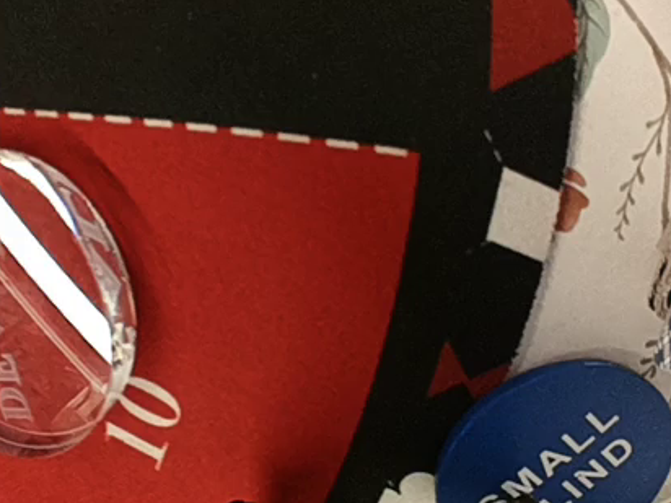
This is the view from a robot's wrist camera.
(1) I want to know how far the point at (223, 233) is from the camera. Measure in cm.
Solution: 9.0 centimetres
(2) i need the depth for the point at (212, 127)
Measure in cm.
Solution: 8.6 centimetres
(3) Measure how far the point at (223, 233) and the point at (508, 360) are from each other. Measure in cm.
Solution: 5.2 centimetres
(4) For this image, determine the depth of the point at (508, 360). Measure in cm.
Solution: 9.0 centimetres
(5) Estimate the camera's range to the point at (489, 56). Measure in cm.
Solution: 7.9 centimetres
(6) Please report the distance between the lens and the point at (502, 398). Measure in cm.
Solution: 8.9 centimetres
